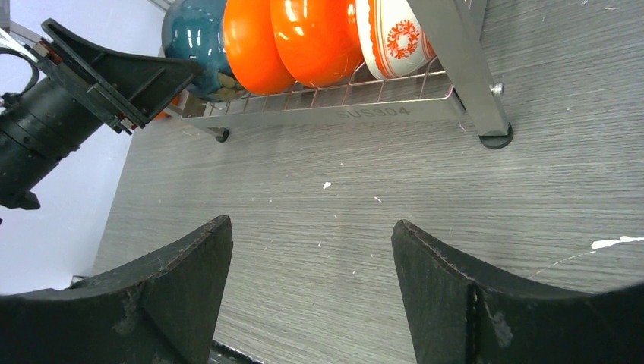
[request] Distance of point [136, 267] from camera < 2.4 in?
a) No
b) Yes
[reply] a) No
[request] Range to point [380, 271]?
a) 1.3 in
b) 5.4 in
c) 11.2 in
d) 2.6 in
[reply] c) 11.2 in
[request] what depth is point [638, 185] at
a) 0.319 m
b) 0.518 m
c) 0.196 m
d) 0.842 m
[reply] c) 0.196 m
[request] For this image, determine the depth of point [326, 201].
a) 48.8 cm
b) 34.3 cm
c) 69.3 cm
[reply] b) 34.3 cm
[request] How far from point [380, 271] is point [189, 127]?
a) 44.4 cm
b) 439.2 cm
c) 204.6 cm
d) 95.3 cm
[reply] a) 44.4 cm
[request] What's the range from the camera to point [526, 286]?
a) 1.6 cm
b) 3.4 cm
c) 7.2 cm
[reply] c) 7.2 cm
